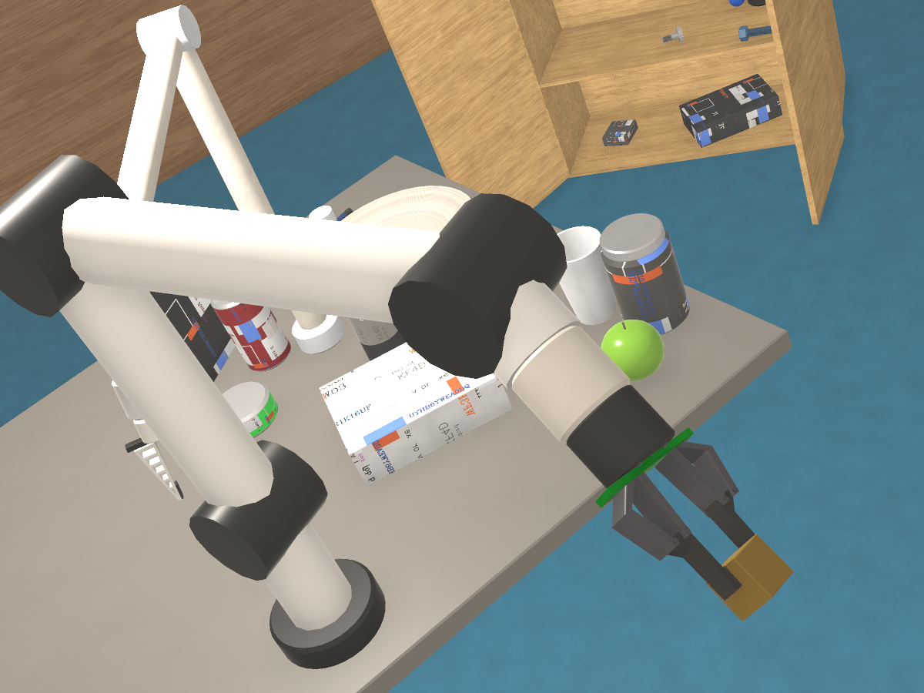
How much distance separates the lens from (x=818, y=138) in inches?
108.14

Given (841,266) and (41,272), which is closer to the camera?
(41,272)

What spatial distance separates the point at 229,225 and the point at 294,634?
505 mm

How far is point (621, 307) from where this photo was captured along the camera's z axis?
4.733 ft

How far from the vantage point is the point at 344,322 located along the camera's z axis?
5.585 ft

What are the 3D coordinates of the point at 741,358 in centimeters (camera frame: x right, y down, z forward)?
(31.6, 1.3, 136.8)

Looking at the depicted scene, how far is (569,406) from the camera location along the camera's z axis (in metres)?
0.815

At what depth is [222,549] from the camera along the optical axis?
1154 millimetres

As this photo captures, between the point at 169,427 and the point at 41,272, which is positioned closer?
the point at 41,272

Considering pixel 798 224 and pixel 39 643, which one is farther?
pixel 798 224

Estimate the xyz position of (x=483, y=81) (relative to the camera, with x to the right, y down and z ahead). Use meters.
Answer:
(0.054, -0.654, 2.988)

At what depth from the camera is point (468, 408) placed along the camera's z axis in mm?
1414

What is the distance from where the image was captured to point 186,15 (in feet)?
4.695

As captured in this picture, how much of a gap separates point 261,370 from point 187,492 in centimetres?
21.8

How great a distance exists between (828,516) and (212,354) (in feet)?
3.682

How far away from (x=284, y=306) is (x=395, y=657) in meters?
0.460

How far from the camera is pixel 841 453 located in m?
2.229
